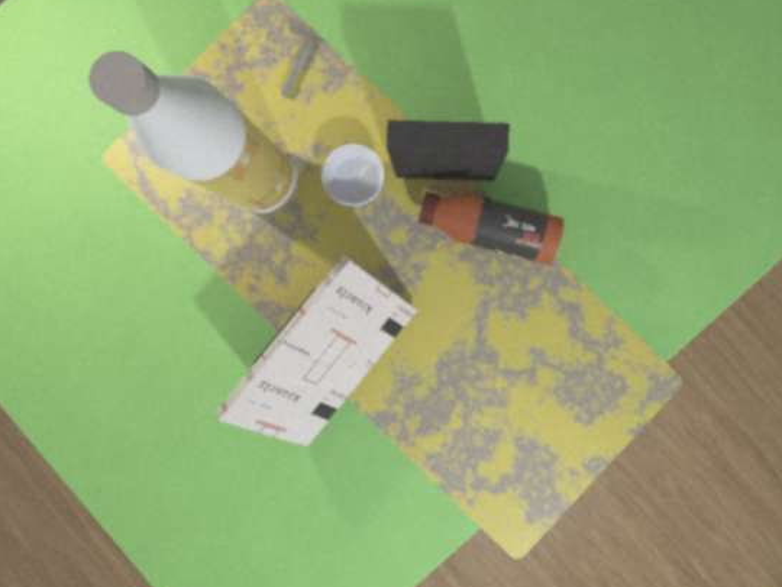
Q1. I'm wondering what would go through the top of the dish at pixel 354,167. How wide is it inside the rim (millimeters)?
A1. Approximately 54 mm.

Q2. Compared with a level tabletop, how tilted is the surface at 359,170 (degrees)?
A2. Approximately 0°.

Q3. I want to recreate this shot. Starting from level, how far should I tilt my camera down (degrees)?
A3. Approximately 84°.

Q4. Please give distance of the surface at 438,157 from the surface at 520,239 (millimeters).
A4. Approximately 102 mm.

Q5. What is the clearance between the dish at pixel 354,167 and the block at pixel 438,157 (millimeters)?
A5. Approximately 10 mm.

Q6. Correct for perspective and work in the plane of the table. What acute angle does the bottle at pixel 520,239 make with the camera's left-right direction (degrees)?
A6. Approximately 15°.

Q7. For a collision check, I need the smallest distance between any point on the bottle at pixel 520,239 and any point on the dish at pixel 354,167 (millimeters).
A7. Approximately 42 mm.

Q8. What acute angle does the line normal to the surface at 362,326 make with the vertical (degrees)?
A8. Approximately 44°.

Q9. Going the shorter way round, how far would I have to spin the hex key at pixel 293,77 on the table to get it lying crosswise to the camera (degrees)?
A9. Approximately 66°.

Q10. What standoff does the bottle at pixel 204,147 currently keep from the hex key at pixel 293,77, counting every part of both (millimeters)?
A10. Approximately 51 mm.

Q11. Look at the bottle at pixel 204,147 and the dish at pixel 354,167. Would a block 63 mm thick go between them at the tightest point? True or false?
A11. False.

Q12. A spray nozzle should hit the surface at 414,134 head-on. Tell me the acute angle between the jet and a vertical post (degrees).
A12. Approximately 0°.

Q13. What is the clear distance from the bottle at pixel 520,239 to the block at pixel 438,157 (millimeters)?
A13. Approximately 18 mm.

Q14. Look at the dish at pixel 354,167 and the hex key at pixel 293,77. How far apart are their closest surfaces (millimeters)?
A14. Approximately 80 mm.

